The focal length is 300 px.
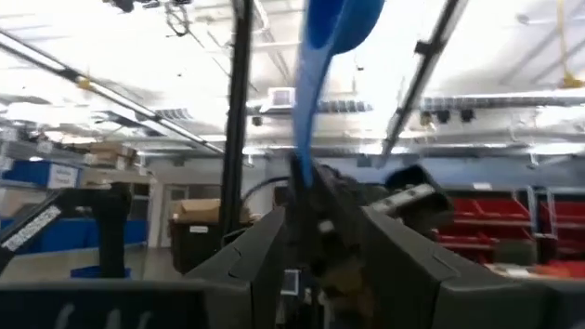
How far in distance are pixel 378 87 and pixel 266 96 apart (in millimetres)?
1493

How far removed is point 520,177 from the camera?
14.479ft

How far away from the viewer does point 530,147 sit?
14.343 feet

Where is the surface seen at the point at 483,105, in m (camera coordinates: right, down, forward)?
(2.383, -0.737, 3.742)

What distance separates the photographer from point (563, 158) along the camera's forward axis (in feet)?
14.197

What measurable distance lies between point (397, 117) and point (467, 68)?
3.339ft

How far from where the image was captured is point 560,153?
433.3 cm

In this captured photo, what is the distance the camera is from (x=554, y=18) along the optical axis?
2684 millimetres

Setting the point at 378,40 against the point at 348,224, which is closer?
the point at 348,224

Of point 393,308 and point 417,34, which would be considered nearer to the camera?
point 393,308

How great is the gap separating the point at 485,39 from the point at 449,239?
7.044ft

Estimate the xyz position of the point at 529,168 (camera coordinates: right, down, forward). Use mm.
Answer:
(3506, 61, 4413)

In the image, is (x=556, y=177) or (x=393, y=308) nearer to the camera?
(x=393, y=308)

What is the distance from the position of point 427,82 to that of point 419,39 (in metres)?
0.650

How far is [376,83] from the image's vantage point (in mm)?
3682

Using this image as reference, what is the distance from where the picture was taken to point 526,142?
4.263 m

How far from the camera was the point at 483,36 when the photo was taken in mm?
2921

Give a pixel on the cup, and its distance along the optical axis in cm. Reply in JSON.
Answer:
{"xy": [342, 21], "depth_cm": 12.2}
